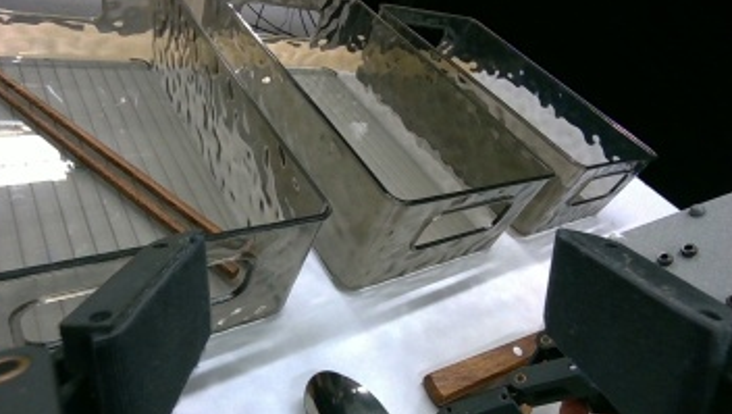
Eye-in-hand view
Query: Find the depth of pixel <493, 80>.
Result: About 541 millimeters
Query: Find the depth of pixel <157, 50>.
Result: About 344 millimeters
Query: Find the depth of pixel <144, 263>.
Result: About 78 millimeters
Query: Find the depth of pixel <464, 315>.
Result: About 291 millimeters
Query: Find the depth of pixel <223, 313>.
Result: About 202 millimeters
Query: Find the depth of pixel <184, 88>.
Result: About 309 millimeters
